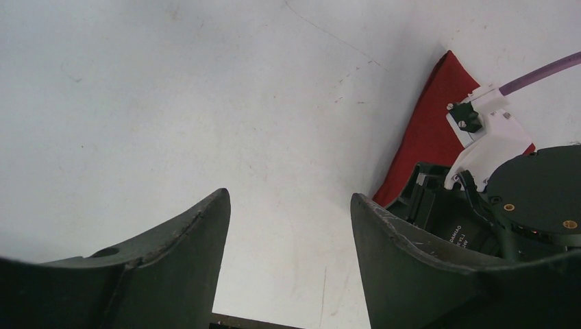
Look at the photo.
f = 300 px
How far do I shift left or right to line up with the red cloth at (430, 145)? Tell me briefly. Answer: Something like 18.0 centimeters right.
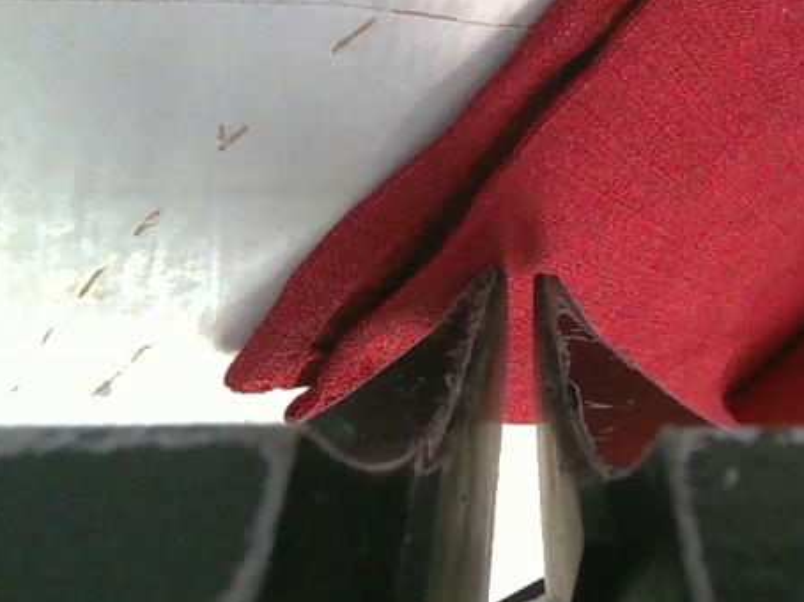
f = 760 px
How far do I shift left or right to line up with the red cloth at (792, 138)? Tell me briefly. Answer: Something like 6.8 centimeters right.
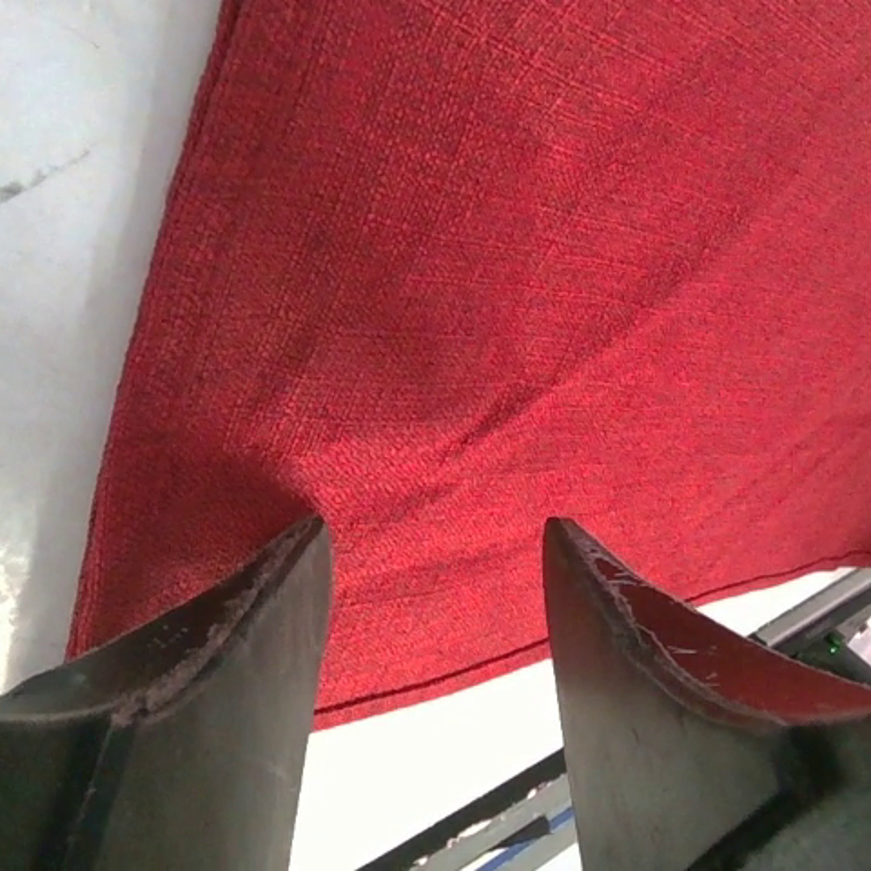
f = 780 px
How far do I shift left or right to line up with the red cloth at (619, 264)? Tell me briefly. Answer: Something like 3.8 centimeters right.
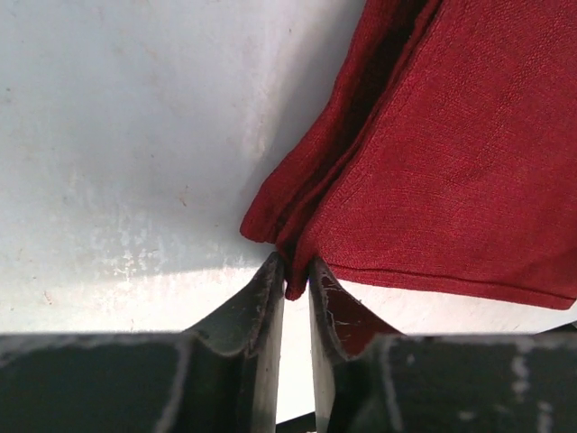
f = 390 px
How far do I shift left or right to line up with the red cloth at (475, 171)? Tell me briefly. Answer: Something like 7.5 centimeters right.
